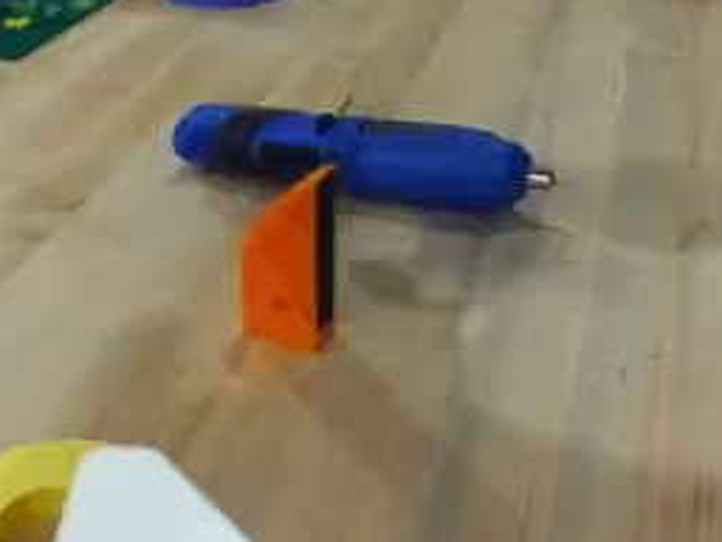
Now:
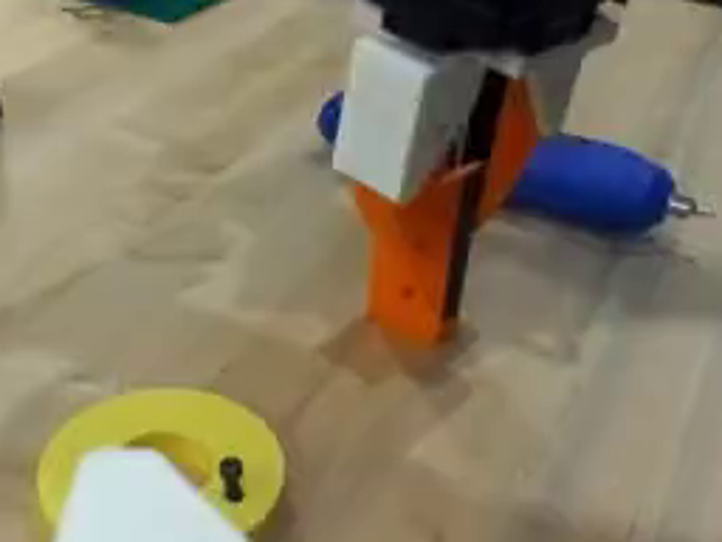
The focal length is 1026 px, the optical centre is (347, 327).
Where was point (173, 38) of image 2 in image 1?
[16, 75]
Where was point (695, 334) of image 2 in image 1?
[569, 304]
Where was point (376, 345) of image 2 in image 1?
[255, 364]
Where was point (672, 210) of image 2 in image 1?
[533, 184]
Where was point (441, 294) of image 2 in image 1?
[313, 303]
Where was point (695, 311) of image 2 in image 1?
[566, 281]
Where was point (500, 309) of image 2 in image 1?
[374, 308]
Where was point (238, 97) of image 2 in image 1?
[89, 128]
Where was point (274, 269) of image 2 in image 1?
[145, 300]
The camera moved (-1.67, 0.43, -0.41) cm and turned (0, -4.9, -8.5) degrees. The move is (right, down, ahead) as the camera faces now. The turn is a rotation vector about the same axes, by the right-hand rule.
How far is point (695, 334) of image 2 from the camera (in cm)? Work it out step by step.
Match in image 1: (569, 304)
Lens distortion: small
With the camera's turn undone = (569, 304) rotated by (0, 4.9, 8.5) degrees = (663, 344)
Disparity in x = 663 - 695 = -32 px
Pixels from centre = 663 - 347 = 316 px
Depth = (focal length · move right - pixels from centre · move ahead) / disparity = (1026 · (-1.67) - 316 · (-0.41)) / (-32) = (-1713.42 - (-129.56)) / (-32) = -1583.86 / (-32) = 49.5 cm
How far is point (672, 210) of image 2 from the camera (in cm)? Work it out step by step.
Match in image 1: (533, 184)
Lens distortion: small
With the camera's turn undone = (533, 184) rotated by (0, 4.9, 8.5) degrees = (645, 217)
Disparity in x = 645 - 672 = -27 px
Pixels from centre = 645 - 347 = 298 px
Depth = (focal length · move right - pixels from centre · move ahead) / disparity = (1026 · (-1.67) - 298 · (-0.41)) / (-27) = (-1713.42 - (-122.18)) / (-27) = -1591.24 / (-27) = 58.9 cm
